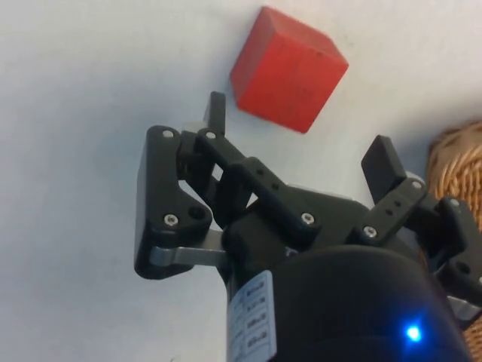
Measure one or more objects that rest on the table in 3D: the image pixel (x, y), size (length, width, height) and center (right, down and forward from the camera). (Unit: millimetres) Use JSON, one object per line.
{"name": "red cube", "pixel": [285, 71], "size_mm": [50, 48, 53], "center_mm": [26, -70, 281]}

